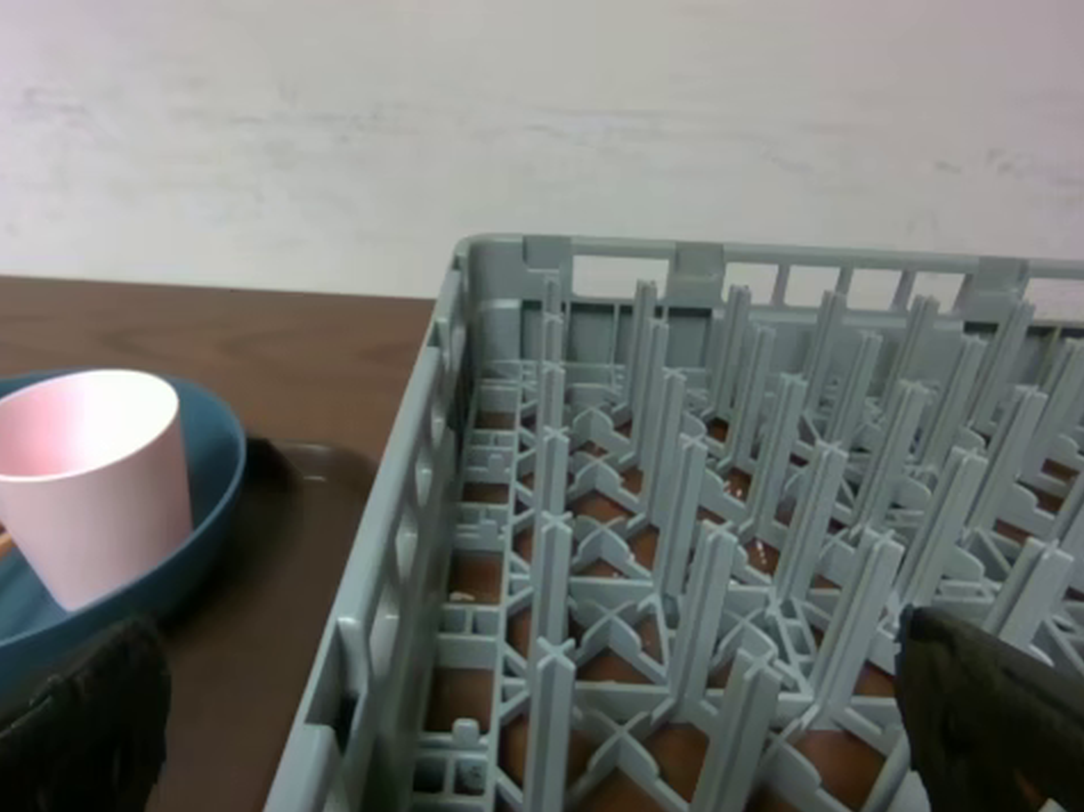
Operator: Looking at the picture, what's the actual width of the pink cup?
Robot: 2.9 inches
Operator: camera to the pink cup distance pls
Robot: 12.2 inches
